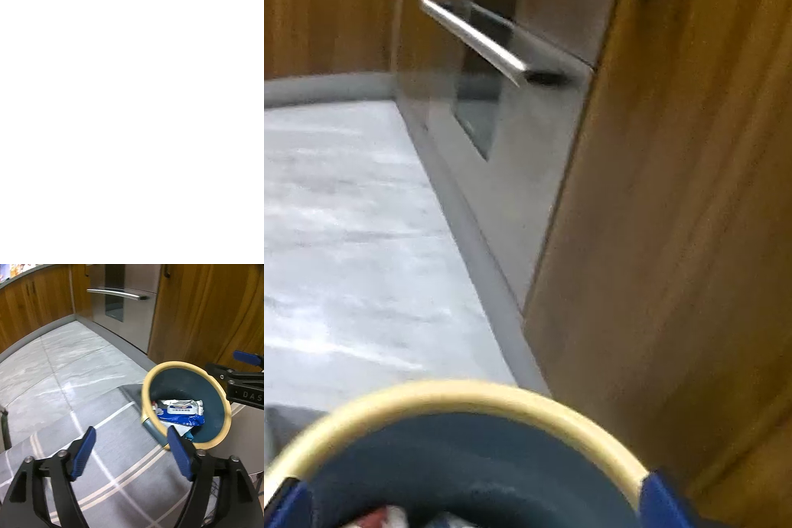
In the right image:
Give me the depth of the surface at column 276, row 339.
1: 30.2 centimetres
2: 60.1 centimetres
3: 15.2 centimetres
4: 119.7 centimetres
2

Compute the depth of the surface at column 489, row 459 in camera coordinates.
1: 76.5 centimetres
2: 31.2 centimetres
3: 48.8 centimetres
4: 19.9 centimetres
2

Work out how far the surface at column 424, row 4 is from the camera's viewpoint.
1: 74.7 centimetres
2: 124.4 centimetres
1

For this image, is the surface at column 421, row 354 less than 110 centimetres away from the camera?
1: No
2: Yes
2

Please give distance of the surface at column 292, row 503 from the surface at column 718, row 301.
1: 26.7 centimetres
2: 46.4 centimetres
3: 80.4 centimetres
1

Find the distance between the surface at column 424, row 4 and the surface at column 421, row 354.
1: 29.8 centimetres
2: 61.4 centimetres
2

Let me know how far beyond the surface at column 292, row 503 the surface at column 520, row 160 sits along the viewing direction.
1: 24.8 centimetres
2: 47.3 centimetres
2

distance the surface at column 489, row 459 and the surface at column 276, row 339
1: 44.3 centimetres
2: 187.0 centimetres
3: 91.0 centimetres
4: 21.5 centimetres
1

